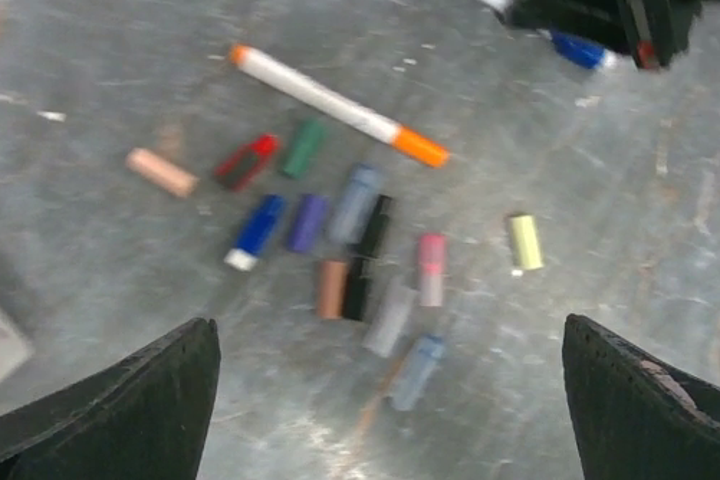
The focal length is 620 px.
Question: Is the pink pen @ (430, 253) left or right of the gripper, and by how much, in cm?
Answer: Seen from the wrist camera, the pink pen @ (430, 253) is offset from the fingertips by 2 cm right.

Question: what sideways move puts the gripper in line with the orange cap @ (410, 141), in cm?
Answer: Relative to the jaws, the side-to-side position of the orange cap @ (410, 141) is 1 cm right.

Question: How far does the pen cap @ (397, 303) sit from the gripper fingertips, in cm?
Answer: Distance from the claw tips to the pen cap @ (397, 303) is estimated at 19 cm.

